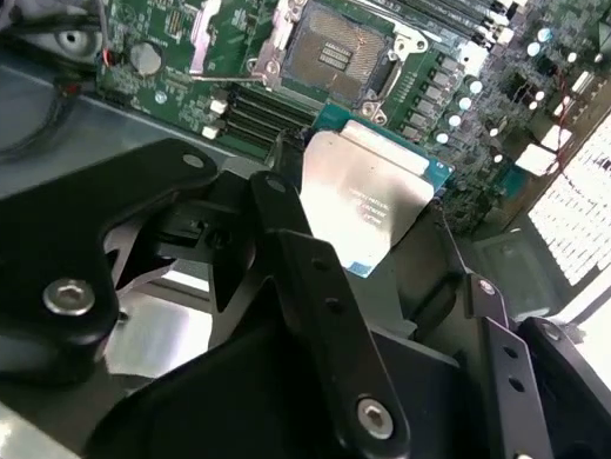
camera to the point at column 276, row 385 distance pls Approximately 7.1 centimeters.
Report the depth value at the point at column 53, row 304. Approximately 6.4 centimeters.
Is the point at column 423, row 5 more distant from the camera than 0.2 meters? Yes.
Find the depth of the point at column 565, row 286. Approximately 26.3 centimeters.
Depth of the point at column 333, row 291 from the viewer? Approximately 8.3 centimeters.
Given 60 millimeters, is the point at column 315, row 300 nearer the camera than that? No.
